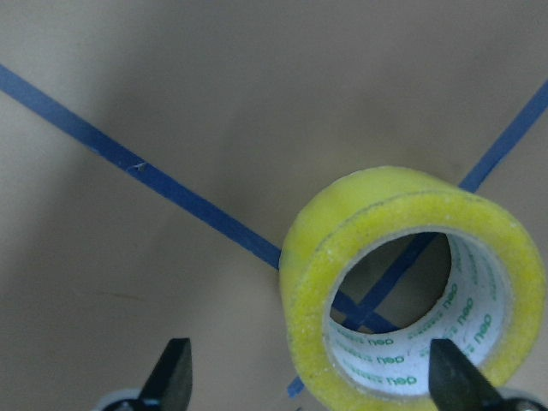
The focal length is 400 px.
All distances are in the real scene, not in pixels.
Q1. Distance between the point at (434, 354) and the point at (526, 43) please
A1. 15.2 cm

Q2. Between the point at (77, 202) and the point at (532, 257), which is nearer the lens?
A2. the point at (532, 257)

Q3. Can you see whether the point at (526, 43) or the point at (403, 302) is farther from the camera?
A3. the point at (403, 302)

Q4. what depth is the point at (527, 369) at
A4. 23.9 cm

Q5. Of the point at (434, 354) and the point at (178, 66), which has the smaller depth?
A5. the point at (434, 354)

Q6. Straight-line distance, the point at (178, 66) to the point at (403, 302)?
A6. 16.8 cm

Q7. What is the true 3D distance from the point at (77, 202) to the point at (532, 257)?
A7. 20.5 cm

